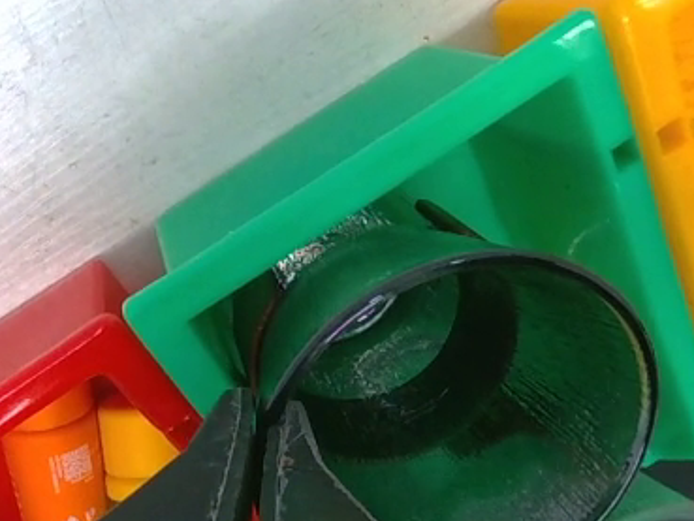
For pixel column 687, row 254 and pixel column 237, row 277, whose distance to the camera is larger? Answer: pixel column 687, row 254
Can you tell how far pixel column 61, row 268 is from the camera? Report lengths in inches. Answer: 9
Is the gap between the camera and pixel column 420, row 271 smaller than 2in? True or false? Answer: False.
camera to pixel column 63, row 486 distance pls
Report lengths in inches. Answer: 8
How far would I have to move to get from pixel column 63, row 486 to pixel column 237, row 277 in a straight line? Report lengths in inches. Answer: 4
